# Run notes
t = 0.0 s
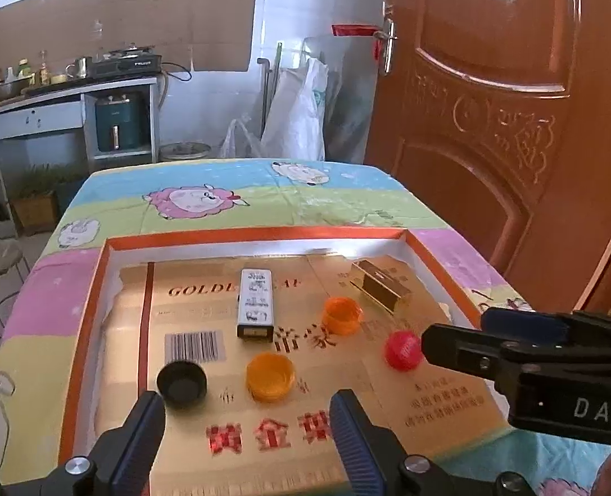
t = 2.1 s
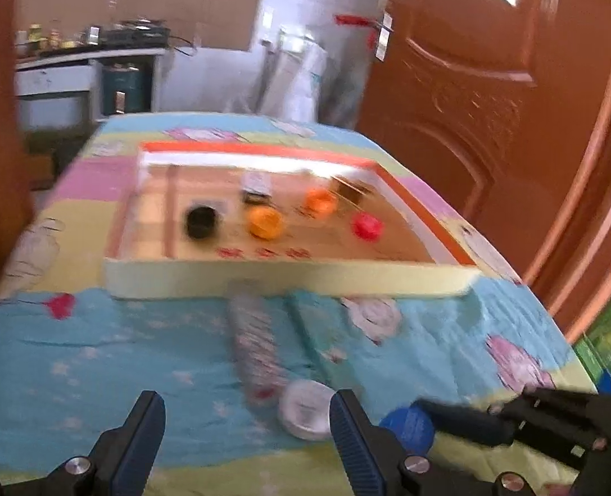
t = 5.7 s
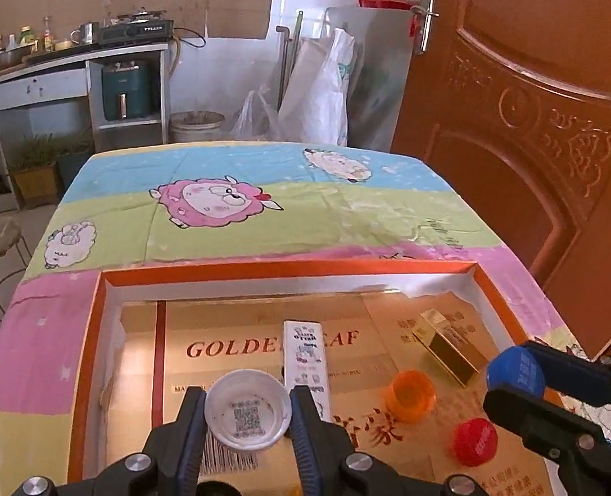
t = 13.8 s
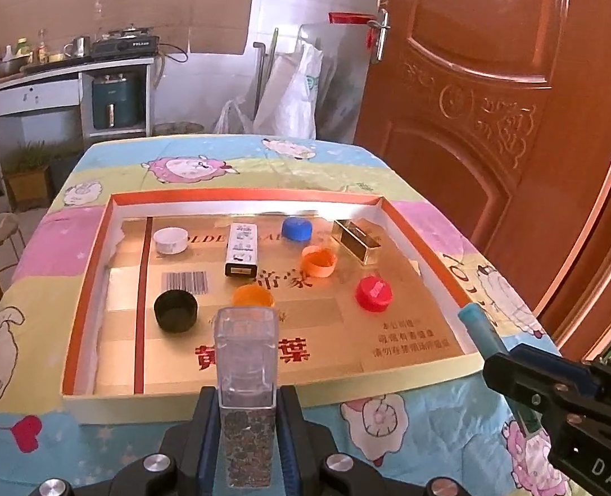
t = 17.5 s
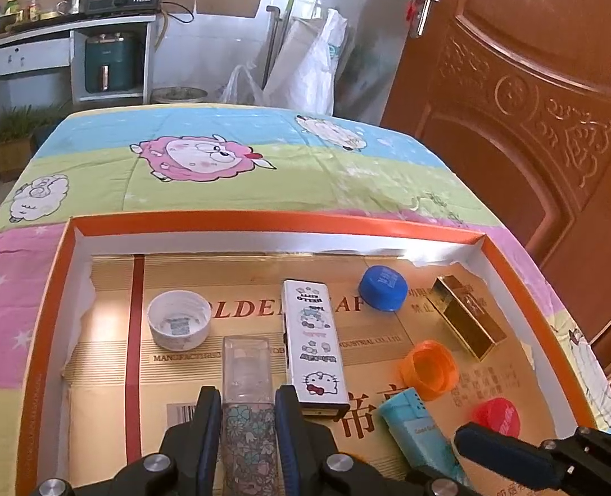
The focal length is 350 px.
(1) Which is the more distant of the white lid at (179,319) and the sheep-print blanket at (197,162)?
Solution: sheep-print blanket
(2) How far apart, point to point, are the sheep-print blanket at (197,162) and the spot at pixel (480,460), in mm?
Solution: 302
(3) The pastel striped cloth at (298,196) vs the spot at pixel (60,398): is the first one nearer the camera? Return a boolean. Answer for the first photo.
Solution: false
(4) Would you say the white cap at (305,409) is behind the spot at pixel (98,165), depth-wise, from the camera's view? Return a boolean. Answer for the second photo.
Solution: false
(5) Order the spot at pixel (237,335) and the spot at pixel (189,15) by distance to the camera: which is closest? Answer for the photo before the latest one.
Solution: spot at pixel (237,335)
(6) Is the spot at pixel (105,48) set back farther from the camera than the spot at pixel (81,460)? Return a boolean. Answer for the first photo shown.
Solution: true
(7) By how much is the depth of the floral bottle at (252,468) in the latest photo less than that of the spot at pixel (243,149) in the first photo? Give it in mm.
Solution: 1181
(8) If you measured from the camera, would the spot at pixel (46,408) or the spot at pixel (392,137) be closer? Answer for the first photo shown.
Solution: spot at pixel (46,408)
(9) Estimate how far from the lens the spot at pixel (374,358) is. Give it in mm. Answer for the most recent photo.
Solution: 170
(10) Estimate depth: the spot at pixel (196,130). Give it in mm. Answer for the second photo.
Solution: 524
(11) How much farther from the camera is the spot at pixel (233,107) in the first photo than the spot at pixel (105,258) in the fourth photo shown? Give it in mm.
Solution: 1651
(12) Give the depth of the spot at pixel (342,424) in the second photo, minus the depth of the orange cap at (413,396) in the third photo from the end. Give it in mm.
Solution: -87
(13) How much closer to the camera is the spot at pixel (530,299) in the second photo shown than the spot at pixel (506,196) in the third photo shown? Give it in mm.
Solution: 304
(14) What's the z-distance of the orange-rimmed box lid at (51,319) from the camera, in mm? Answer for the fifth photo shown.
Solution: 117
